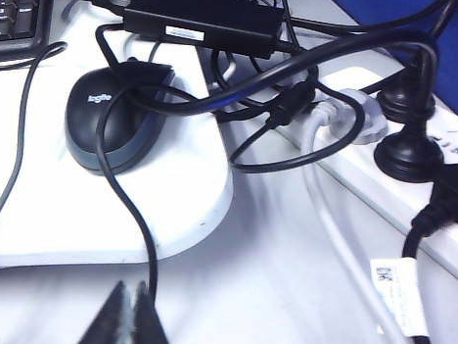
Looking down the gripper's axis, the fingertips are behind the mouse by 14.4 cm.
